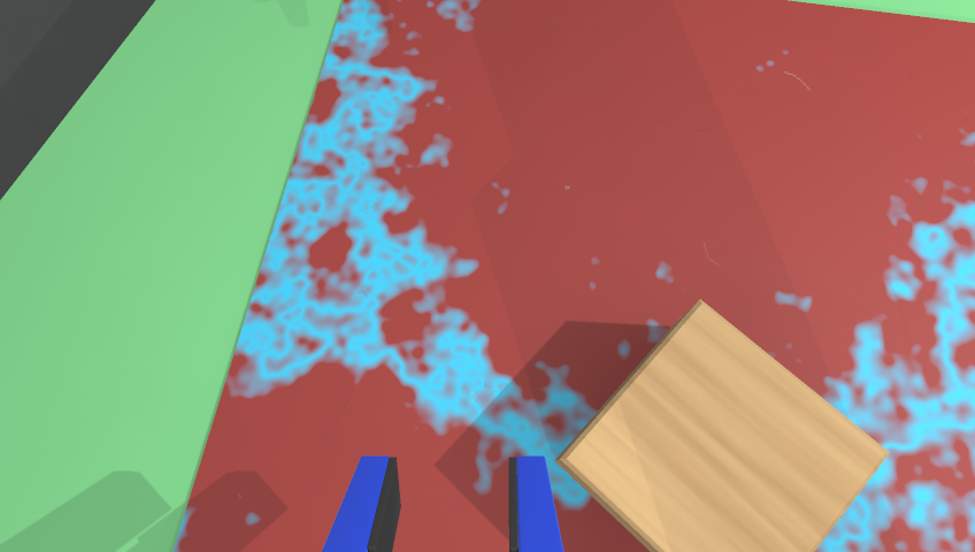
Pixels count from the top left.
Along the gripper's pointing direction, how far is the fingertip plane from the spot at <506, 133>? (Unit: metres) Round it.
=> Estimated 0.12 m.
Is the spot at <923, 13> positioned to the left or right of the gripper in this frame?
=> Right.
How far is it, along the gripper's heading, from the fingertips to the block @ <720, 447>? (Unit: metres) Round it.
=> Approximately 0.03 m.
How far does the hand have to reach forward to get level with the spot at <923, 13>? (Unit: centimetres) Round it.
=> Around 14 cm to go.
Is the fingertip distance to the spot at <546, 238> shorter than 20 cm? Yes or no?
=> yes
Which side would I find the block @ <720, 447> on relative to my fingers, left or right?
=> Pretty sure it's right.
